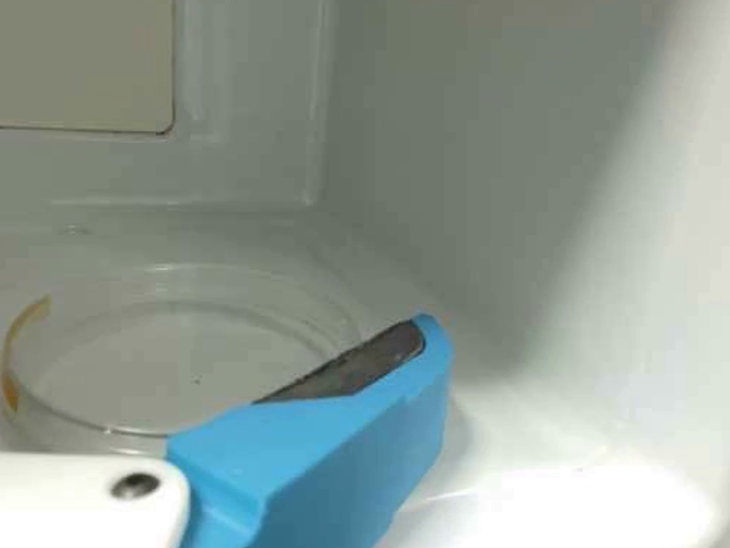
* **closer one (pixel x=452, y=296, pixel x=69, y=67):** pixel x=452, y=296
